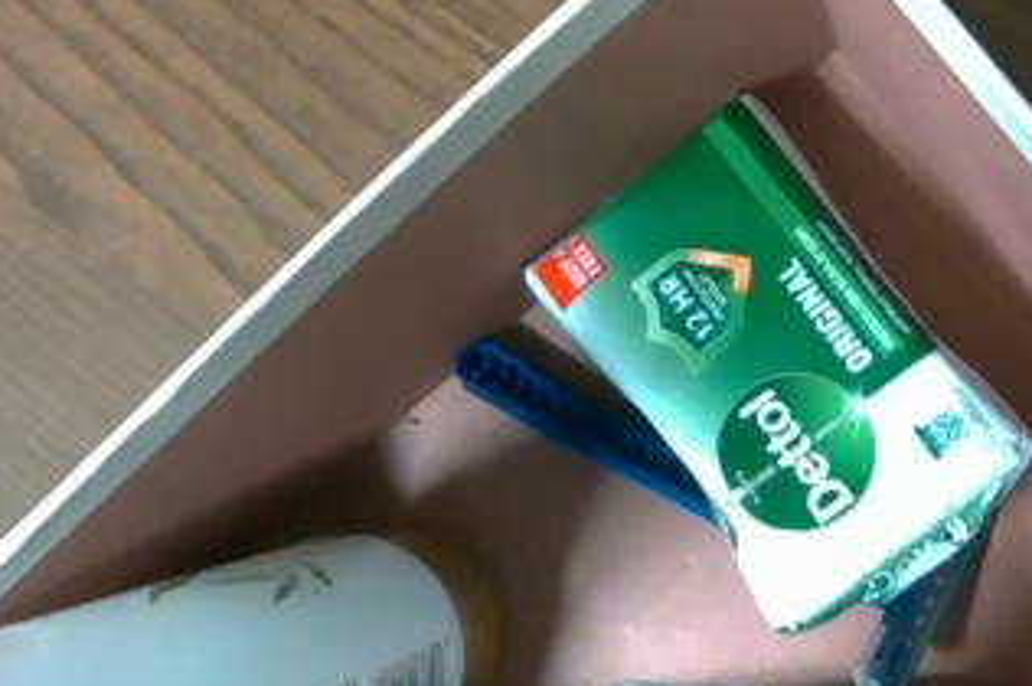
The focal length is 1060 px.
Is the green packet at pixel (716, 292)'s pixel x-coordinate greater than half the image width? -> Yes.
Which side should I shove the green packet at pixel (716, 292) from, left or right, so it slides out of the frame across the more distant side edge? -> Right.
